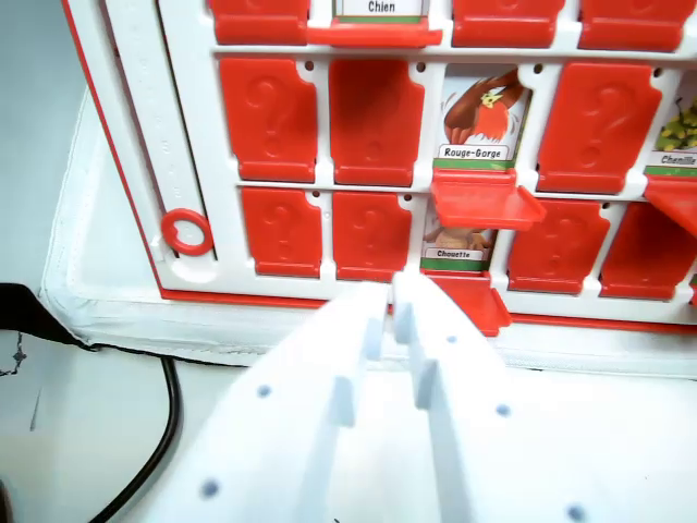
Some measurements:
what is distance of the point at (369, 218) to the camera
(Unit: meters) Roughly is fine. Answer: 0.13 meters
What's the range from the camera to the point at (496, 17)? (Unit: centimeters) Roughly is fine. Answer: 10 centimeters
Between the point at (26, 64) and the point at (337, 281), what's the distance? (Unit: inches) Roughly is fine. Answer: 7 inches
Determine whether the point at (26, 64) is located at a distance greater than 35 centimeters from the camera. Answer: No
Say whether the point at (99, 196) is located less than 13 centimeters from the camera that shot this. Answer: No
